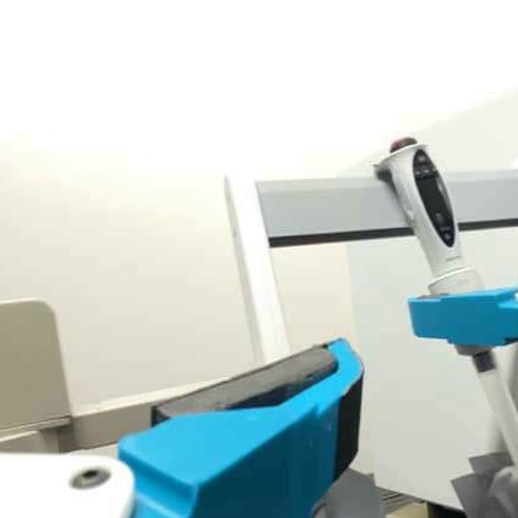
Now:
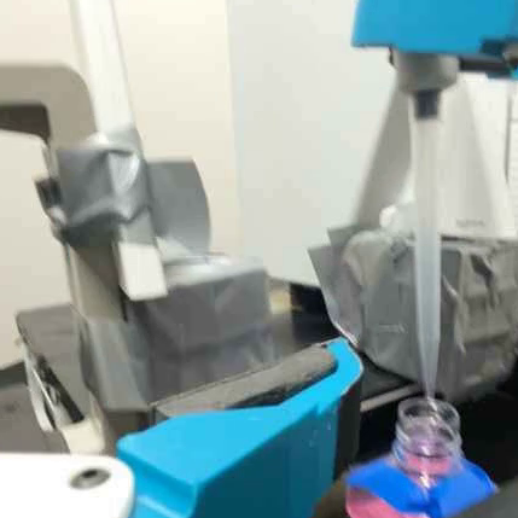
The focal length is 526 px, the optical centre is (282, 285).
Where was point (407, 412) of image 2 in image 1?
out of view
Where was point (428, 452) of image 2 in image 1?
out of view
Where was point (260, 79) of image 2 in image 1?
[381, 303]
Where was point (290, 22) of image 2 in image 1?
[408, 259]
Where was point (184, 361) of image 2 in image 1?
out of view
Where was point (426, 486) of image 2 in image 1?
out of view
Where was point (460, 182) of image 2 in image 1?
out of view
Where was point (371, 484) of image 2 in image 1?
out of view
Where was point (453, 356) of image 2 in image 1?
out of view
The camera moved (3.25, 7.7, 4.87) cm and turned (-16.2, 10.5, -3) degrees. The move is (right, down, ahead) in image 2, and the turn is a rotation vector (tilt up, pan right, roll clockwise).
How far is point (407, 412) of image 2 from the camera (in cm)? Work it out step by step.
Match in image 1: out of view, so can't triangulate
Estimated depth: about 32.5 cm
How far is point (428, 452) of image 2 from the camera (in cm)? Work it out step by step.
Match in image 1: out of view, so can't triangulate
Estimated depth: about 30.6 cm
